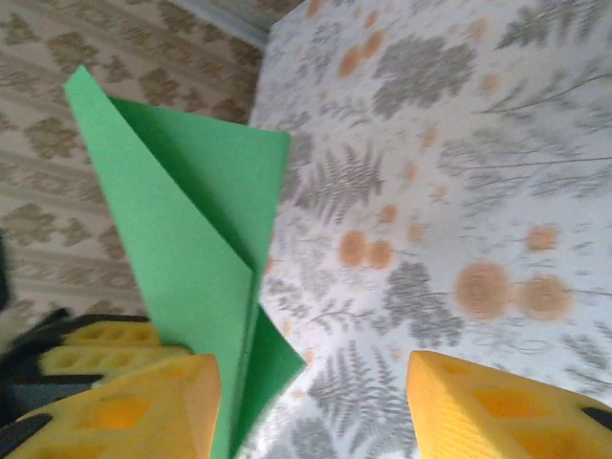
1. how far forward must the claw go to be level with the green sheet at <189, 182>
approximately 7.3 centimetres
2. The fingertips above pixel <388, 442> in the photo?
yes
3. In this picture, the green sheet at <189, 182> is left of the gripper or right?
left
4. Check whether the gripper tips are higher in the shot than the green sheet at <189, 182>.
no
